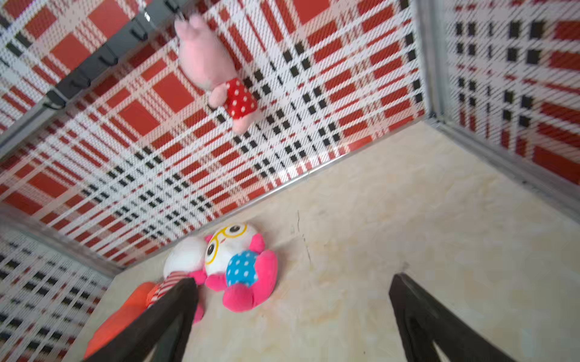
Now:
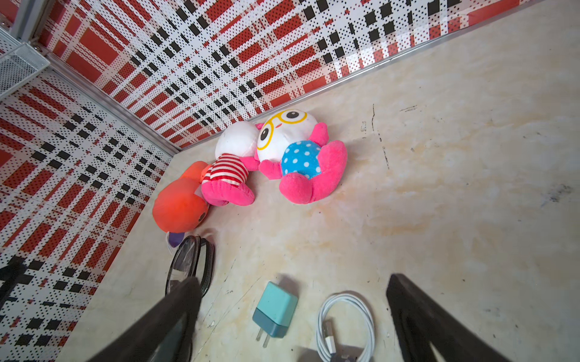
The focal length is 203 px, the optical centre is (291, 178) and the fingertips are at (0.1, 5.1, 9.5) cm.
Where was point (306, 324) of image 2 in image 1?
out of view
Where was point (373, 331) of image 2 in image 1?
out of view
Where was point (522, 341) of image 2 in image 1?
out of view
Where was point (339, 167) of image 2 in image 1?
[272, 273]
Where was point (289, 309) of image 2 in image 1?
out of view
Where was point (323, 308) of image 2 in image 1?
out of view
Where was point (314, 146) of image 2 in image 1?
[252, 255]
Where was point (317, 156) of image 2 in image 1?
[254, 265]
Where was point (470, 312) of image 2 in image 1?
out of view
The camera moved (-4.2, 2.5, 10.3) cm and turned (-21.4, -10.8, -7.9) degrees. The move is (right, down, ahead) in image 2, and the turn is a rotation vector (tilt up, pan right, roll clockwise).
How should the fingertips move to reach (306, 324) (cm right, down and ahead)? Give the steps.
In image 1: out of view, so can't triangulate
Estimated depth ≈ 24.7 cm
Right of the camera ≈ 1.8 cm
Down from the camera ≈ 16.7 cm
Offset = (right, down, depth) − fingertips = (1.8, 16.7, 24.7) − (0.1, 5.1, 9.5) = (1.7, 11.6, 15.2) cm
Between the fingers? no
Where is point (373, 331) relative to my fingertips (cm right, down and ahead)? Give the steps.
In image 1: out of view, so can't triangulate
Estimated depth ≈ 20.6 cm
Right of the camera ≈ 8.3 cm
Down from the camera ≈ 14.5 cm
Offset = (right, down, depth) − fingertips = (8.3, 14.5, 20.6) − (0.1, 5.1, 9.5) = (8.2, 9.4, 11.1) cm
Between the fingers? no
